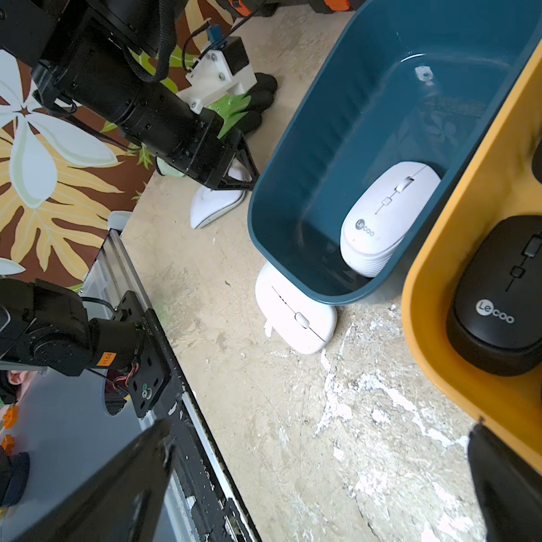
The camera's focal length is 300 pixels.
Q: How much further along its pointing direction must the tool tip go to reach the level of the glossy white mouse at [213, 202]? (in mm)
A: 339 millimeters
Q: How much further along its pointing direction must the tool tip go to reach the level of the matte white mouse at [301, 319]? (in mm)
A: 164 millimeters
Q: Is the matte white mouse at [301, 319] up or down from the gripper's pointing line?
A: Down
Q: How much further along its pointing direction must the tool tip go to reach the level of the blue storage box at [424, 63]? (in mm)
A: 276 millimeters
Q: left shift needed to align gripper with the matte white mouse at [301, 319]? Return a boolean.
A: True
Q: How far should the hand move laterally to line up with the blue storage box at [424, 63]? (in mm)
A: 103 millimeters right
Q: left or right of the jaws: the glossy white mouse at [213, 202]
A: Left
